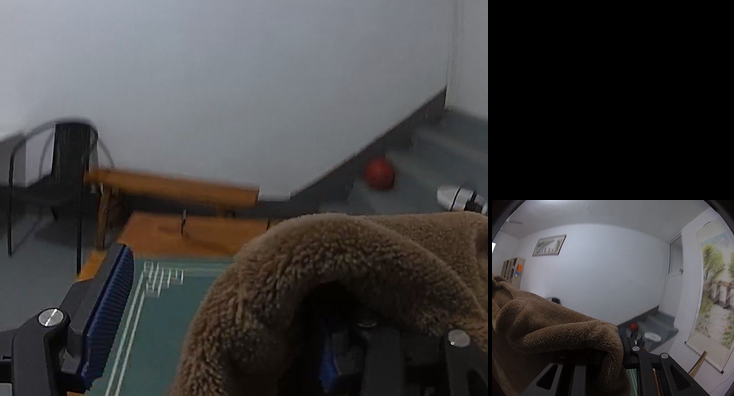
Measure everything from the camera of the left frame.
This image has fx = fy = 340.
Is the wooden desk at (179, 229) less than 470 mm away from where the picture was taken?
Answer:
no
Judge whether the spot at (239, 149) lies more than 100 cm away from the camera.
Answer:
yes
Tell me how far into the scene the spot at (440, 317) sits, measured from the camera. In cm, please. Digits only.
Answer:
7.6
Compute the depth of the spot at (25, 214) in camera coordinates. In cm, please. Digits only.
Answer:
220.4
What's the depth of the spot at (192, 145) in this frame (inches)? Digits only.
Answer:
80.5
